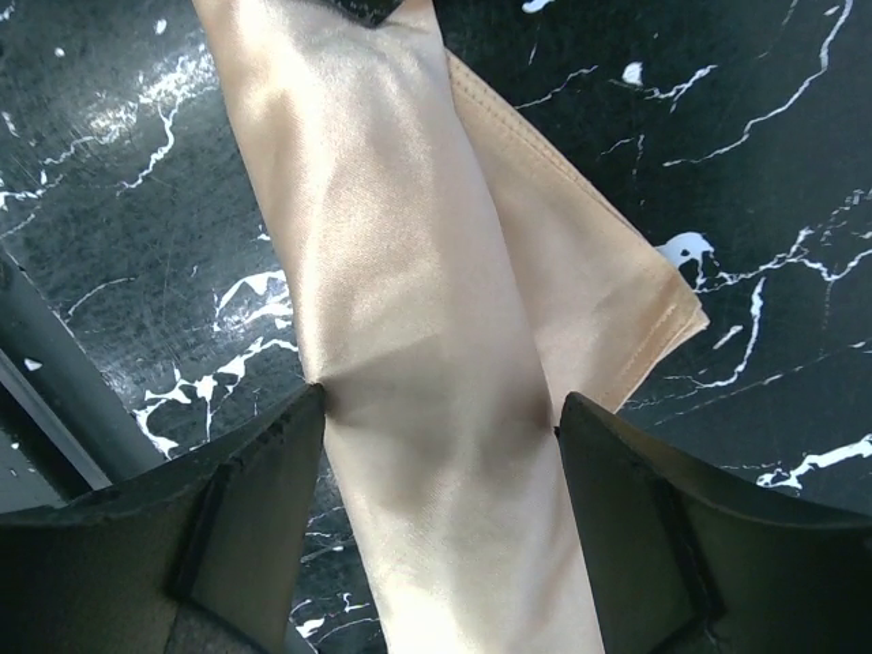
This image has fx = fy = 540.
How far does the camera sit from the satiny cloth at (470, 286)? [metres] Number only. 0.139
sideways move needed to align with the satiny cloth at (470, 286)? [metres] right: 0.009
